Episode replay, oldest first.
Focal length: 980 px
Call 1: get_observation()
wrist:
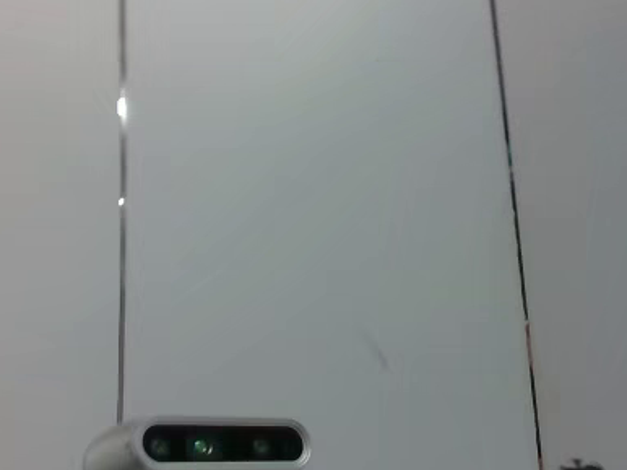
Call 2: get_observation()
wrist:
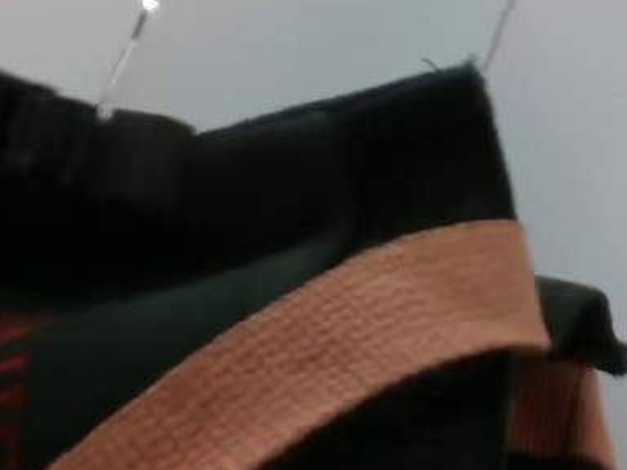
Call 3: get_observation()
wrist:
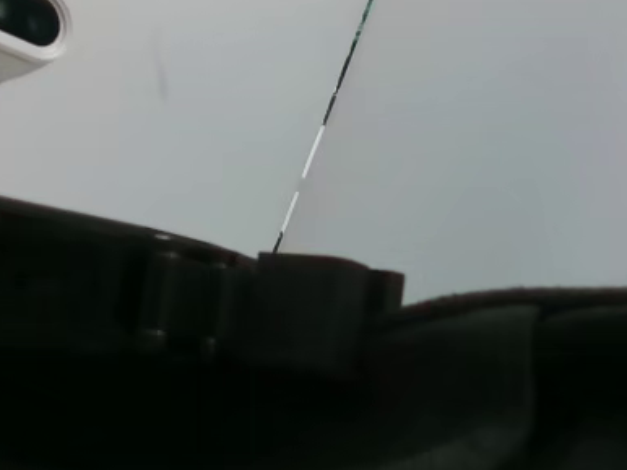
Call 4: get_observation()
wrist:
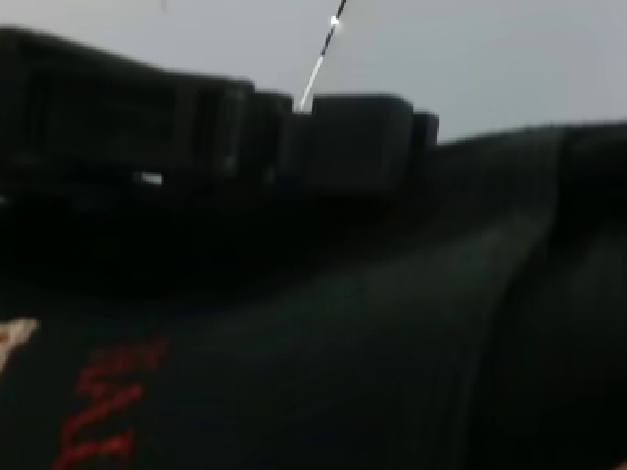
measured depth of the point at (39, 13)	77.8cm
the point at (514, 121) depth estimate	71.6cm
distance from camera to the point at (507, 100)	72.8cm
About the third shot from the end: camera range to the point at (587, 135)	65.1cm
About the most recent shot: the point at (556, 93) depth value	69.7cm
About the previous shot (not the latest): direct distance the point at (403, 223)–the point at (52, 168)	28.1cm
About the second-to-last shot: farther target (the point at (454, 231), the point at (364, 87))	the point at (364, 87)
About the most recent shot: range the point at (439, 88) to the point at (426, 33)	6.3cm
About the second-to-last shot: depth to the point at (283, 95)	90.9cm
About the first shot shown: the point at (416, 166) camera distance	100.6cm
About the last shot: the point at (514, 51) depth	74.3cm
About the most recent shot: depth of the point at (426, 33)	82.4cm
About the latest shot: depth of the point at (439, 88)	78.7cm
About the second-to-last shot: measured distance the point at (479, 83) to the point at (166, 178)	27.8cm
